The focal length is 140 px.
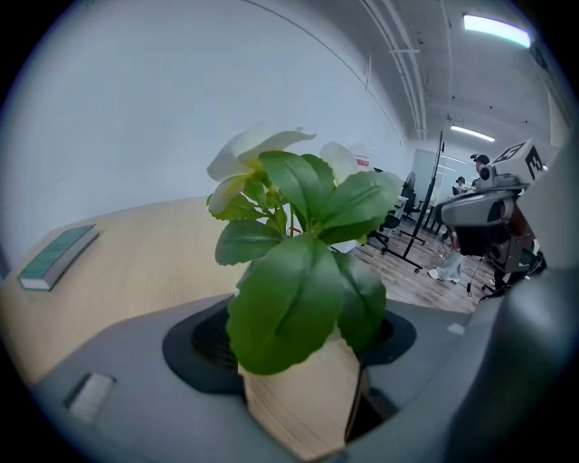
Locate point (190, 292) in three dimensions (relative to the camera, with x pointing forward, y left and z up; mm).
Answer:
(151, 137, -85)

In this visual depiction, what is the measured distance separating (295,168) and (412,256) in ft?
8.259

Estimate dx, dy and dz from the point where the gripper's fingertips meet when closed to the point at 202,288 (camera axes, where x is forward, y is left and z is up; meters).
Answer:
(0.051, 0.131, -0.028)

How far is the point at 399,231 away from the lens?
2616 millimetres

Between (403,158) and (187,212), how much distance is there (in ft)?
16.109

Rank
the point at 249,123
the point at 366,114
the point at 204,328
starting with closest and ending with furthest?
1. the point at 204,328
2. the point at 249,123
3. the point at 366,114

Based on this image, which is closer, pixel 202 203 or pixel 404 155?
pixel 202 203

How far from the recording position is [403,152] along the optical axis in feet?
9.645

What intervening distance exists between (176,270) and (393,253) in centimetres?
216.8

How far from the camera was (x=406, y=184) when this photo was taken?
114.12 inches

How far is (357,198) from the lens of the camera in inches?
3.18

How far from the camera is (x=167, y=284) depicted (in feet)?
0.497

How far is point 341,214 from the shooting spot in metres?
0.080

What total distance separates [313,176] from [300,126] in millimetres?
1035

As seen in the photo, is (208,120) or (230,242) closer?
(230,242)

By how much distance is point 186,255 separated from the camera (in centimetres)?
21.6

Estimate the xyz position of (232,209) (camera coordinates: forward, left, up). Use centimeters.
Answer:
(10.7, 4.9, 1.7)

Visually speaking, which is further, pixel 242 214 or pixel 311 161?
pixel 242 214

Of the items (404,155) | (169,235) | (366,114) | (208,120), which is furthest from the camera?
(404,155)

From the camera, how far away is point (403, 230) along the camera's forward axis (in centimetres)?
268.2

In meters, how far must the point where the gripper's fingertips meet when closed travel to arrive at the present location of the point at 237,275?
0.126

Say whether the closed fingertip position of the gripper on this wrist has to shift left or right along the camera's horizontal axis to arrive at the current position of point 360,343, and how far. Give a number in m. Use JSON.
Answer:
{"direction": "right", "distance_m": 0.031}

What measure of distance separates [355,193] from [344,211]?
0.048 feet

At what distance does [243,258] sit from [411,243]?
199.6 cm

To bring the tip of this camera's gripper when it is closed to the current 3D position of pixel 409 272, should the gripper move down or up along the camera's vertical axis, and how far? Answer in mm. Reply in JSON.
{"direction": "down", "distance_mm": 476}

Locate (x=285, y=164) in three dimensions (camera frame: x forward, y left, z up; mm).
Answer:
(86, 4, 44)

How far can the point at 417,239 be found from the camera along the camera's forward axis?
2.242 metres
